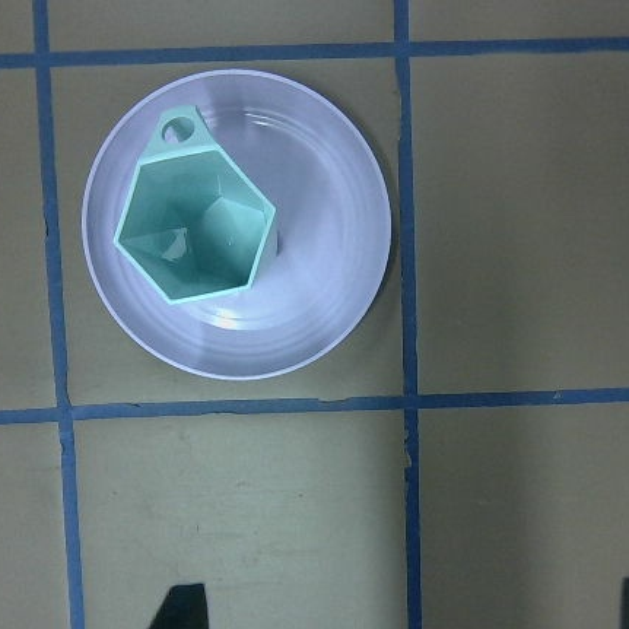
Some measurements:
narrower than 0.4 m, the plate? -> yes
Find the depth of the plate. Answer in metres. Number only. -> 0.452
